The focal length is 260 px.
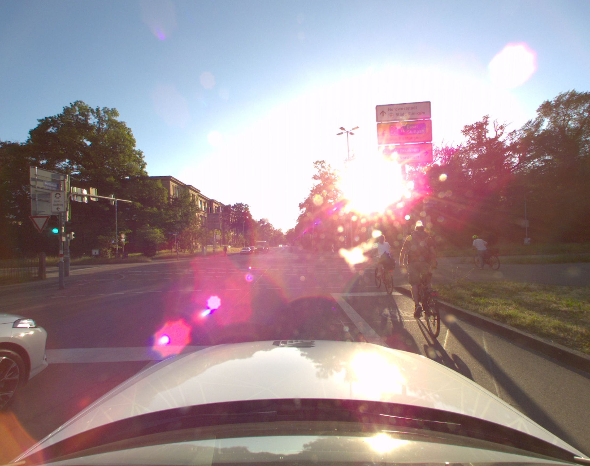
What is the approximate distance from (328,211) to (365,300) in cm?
4341

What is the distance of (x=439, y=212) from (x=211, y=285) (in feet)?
120

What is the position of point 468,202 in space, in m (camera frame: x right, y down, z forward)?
(24.86, -4.26, 37.80)

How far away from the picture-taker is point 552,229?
130 ft

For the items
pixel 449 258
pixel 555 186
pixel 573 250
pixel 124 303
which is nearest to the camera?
pixel 124 303

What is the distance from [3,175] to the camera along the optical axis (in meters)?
35.8

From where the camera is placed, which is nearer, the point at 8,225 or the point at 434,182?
the point at 434,182

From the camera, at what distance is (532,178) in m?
39.0

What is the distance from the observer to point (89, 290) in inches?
401

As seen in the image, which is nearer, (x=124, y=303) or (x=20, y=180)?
(x=124, y=303)

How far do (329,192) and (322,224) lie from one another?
772cm

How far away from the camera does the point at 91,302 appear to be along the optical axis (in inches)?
299

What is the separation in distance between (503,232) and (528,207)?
4319 mm

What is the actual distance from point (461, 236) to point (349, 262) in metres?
28.9

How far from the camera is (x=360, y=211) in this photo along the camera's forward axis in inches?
1616

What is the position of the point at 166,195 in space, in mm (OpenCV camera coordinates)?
(-26997, -7671, 53750)

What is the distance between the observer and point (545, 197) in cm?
3746

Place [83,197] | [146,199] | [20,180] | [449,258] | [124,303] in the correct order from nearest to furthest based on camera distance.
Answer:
[124,303], [83,197], [449,258], [20,180], [146,199]

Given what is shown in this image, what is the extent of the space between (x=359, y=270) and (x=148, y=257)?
111 feet

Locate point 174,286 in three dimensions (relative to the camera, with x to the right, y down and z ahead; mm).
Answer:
(-4673, 2067, 9809)

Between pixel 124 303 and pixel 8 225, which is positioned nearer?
pixel 124 303

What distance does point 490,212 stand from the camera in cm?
3621

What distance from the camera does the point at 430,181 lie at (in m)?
36.9
